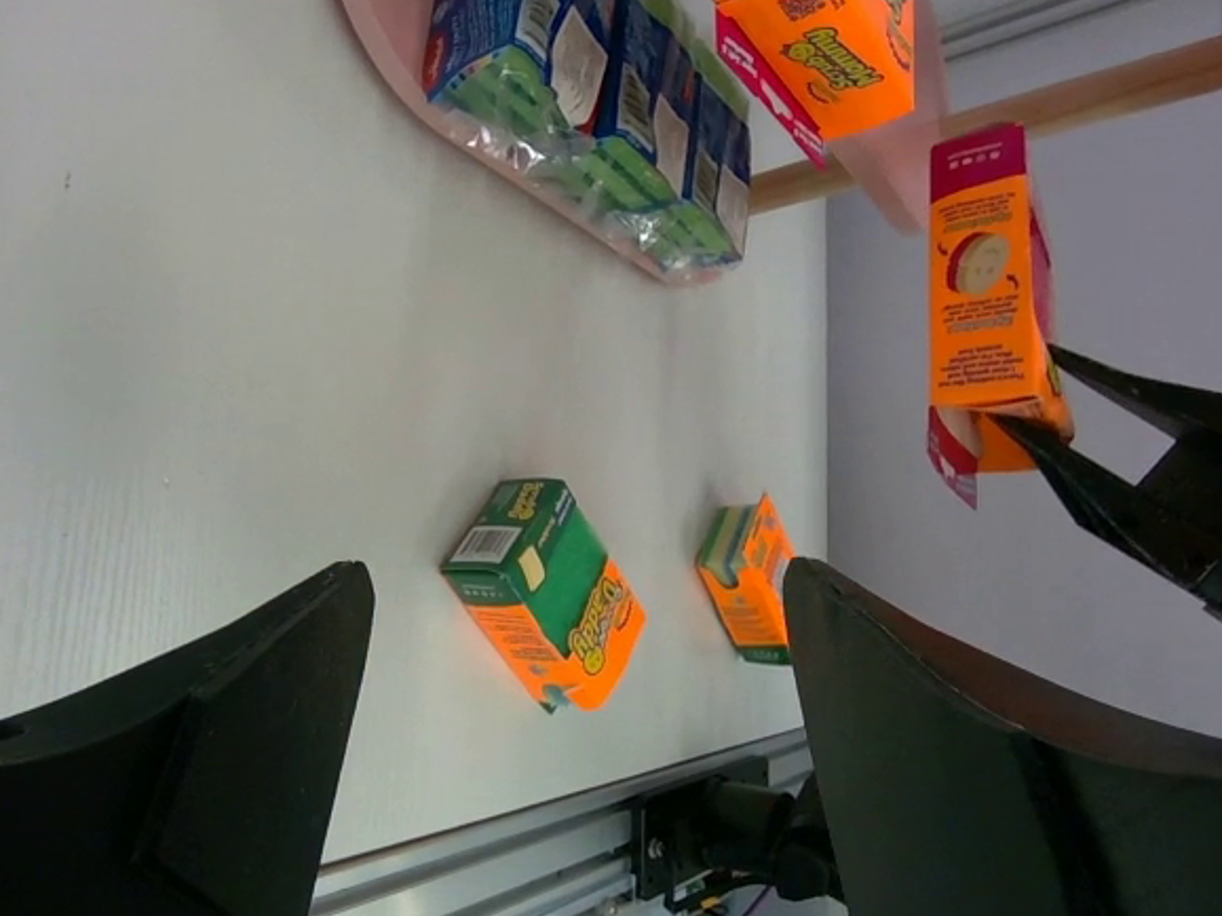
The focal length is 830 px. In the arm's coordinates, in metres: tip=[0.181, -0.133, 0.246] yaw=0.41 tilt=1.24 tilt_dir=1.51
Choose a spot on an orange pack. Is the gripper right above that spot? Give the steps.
Orange pack: at (834, 30)
Going straight down, the gripper lands at: (60, 581)
Offset right in the picture ≈ 0.158 m
Offset up in the picture ≈ 0.202 m
Picture right, in the arm's axes = (cos(yaw), sin(yaw)) = (cos(0.41), sin(0.41)) = (0.917, 0.399)
Picture up, in the arm's axes = (-sin(yaw), cos(yaw)) = (-0.399, 0.917)
Move = offset right · picture right + offset up · picture up = 0.158 · (0.917, 0.399) + 0.202 · (-0.399, 0.917) = (0.064, 0.248) m
Target = tip + move = (0.181, -0.133) + (0.064, 0.248) = (0.245, 0.115) m
Distance to move = √(0.064² + 0.248²) = 0.256 m
Lined up (within 0.02 m)? 0.256 ≥ 0.02, so no
